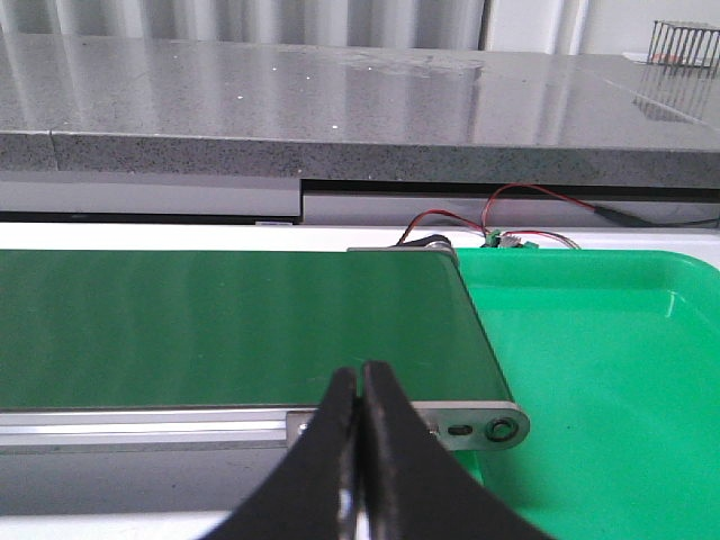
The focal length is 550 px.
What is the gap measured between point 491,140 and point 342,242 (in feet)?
0.589

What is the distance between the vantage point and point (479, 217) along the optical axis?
0.590 metres

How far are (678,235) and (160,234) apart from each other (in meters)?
0.532

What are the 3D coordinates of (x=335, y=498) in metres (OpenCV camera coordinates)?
(-0.003, 0.030, 0.068)

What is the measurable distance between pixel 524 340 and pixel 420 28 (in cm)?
80.2

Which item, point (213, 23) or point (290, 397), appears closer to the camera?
point (290, 397)

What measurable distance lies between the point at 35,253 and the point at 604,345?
0.403 metres

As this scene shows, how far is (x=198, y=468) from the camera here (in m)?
0.273

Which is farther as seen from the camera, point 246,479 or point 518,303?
point 518,303

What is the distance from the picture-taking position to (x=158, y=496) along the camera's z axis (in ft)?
0.919

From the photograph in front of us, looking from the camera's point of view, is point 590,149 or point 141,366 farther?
point 590,149

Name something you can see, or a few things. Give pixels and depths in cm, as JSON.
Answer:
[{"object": "green tray", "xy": [608, 360], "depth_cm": 39.7}]

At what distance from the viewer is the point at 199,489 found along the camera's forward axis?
282 millimetres

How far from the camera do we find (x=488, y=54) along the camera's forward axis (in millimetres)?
1025

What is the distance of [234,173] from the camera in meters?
0.536

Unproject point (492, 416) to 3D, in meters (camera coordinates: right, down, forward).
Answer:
(0.064, 0.075, 0.261)

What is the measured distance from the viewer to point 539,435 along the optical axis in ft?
1.093

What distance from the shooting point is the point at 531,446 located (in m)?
0.326
